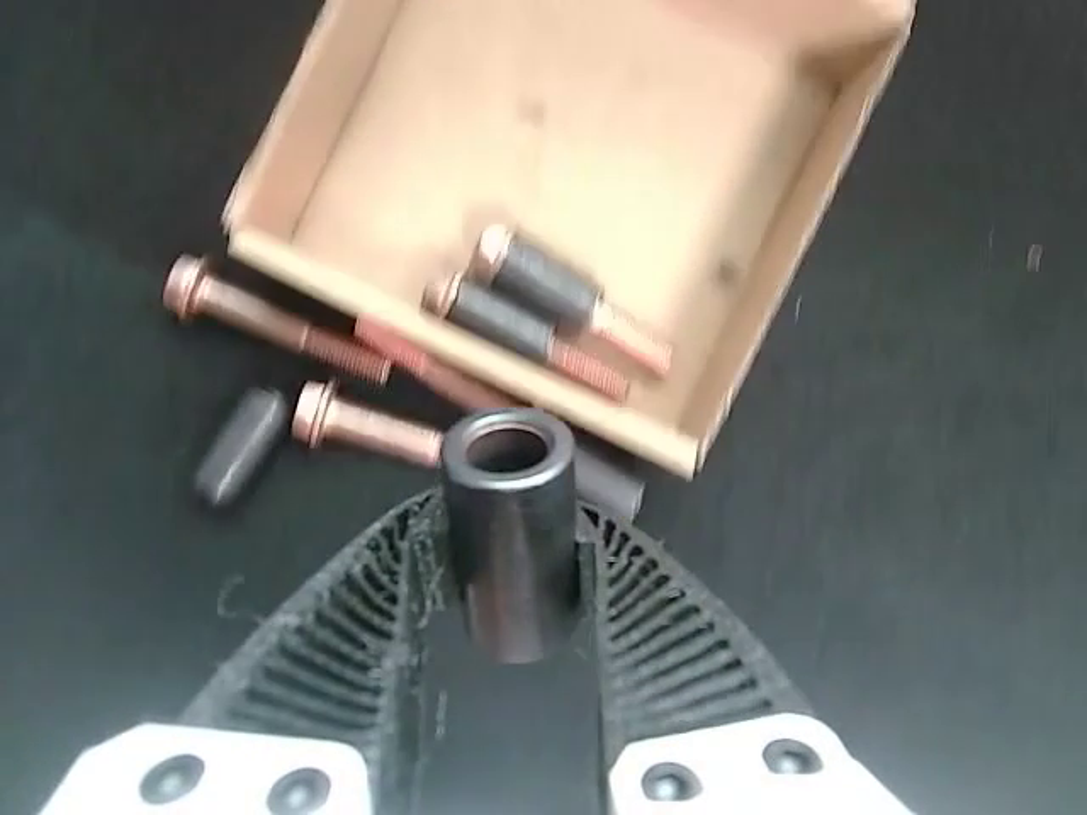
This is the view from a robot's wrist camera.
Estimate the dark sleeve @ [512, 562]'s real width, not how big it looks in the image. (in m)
0.019 m
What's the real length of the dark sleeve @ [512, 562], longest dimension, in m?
0.041 m
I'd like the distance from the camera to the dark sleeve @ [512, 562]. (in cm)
11.2 cm
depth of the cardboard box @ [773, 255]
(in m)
0.268 m
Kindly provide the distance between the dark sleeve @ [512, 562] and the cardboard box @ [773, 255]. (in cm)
19.3 cm
